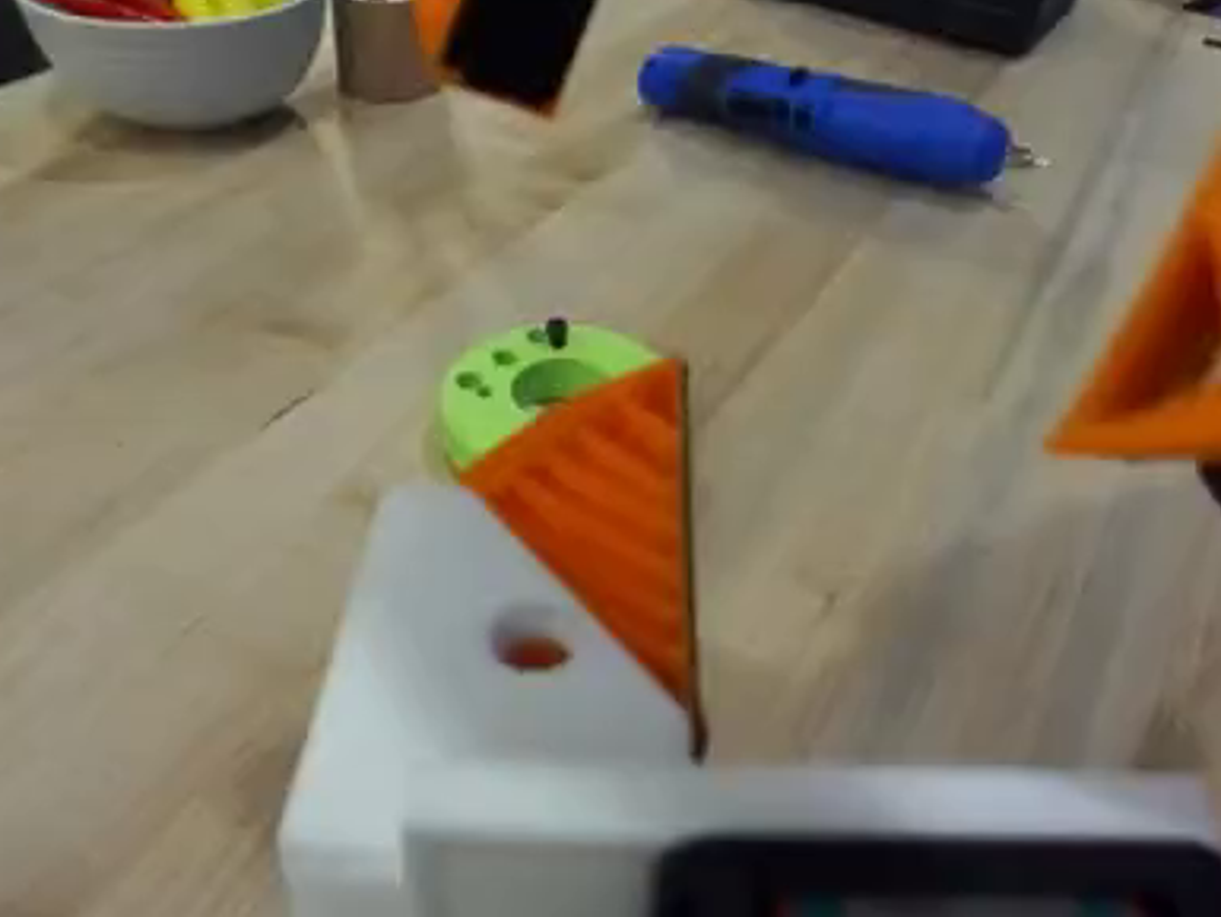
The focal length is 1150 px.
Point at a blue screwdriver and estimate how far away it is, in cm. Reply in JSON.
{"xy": [902, 134], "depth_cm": 59.7}
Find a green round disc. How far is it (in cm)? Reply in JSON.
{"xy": [515, 376], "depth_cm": 42.5}
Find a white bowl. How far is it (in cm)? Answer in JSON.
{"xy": [198, 74], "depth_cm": 55.6}
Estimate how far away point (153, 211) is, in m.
0.539
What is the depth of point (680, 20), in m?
0.794
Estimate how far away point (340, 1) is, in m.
0.621
